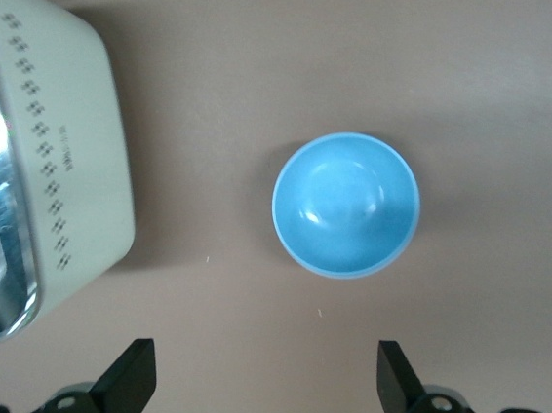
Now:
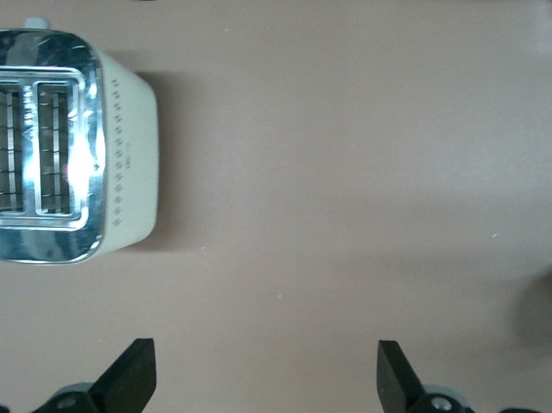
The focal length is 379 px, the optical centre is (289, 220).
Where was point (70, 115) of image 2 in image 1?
out of view
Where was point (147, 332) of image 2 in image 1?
hidden
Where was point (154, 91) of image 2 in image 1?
[99, 33]
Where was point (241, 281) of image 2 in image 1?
[265, 298]
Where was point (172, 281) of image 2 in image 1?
[171, 305]
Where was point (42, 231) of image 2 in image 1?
out of view
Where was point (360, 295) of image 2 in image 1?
[429, 300]
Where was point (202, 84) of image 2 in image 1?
[173, 16]
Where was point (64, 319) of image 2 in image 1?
[38, 366]
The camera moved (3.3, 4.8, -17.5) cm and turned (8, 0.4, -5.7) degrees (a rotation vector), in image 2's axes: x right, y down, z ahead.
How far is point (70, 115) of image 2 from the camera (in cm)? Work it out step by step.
In image 1: out of view, so can't triangulate
Depth by eye ≈ 39.7 cm
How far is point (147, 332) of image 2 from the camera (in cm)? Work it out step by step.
In image 1: hidden, so can't triangulate
Depth by eye ≈ 59.7 cm
